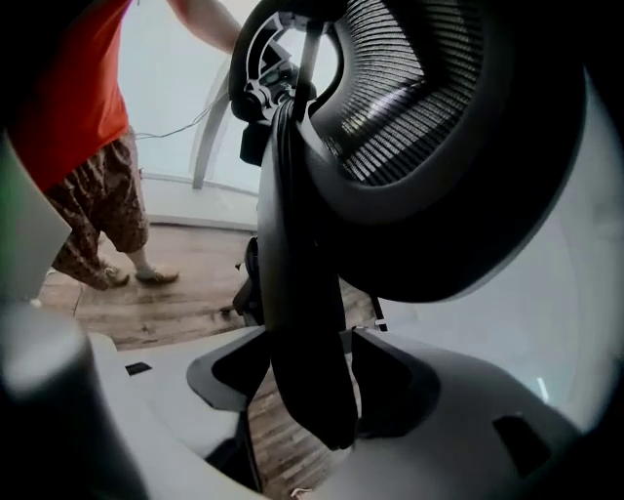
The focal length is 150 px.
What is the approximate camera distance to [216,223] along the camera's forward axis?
0.92 metres

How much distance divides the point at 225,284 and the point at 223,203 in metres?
0.60

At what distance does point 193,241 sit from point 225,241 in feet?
0.74

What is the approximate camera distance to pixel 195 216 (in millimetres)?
812

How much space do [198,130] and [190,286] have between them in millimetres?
920

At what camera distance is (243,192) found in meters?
1.15

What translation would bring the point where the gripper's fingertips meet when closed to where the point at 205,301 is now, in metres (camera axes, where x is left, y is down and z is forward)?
(0.629, 0.255, 0.630)

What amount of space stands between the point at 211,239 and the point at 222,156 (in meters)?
0.61

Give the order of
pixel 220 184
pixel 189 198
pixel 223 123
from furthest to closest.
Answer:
pixel 220 184 → pixel 189 198 → pixel 223 123

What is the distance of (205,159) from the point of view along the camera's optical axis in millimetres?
727

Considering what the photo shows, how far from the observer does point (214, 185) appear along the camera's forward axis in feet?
3.19

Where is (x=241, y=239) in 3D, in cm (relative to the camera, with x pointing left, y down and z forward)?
(54.7, -7.5, 107.1)

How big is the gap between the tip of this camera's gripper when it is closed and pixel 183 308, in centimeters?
93.2

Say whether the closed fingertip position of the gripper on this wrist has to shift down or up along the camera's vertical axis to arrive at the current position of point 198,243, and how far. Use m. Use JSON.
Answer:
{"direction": "up", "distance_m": 0.092}

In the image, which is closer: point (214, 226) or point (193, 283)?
point (193, 283)

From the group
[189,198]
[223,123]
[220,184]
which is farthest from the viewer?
[220,184]

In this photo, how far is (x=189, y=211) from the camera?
31.25 inches

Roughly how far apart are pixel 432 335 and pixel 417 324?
0.18 m

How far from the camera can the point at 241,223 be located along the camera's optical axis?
40.50 inches

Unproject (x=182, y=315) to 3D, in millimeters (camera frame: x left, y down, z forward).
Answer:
(717, 368, 617)

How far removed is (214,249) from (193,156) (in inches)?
25.55

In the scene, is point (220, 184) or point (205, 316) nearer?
point (205, 316)

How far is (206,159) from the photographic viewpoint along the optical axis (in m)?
0.73

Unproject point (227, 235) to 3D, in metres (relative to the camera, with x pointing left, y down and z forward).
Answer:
(0.632, -0.101, 1.010)

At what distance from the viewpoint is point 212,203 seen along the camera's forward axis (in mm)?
924

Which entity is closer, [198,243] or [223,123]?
[223,123]
